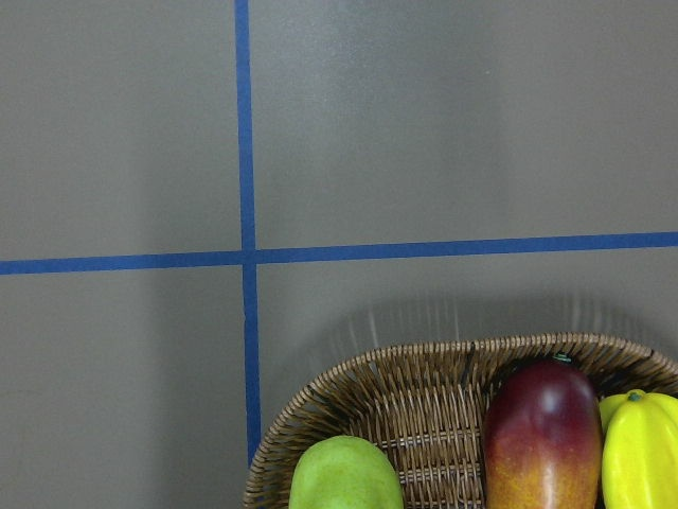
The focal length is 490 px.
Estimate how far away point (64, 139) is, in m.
0.357
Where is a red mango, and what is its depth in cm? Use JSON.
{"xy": [542, 434], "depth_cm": 27.0}
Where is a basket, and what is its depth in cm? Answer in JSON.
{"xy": [415, 400], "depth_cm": 32.8}
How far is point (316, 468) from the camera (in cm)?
28.2
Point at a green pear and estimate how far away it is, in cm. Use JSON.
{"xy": [342, 472], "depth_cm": 27.0}
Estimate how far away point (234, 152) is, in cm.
35.0
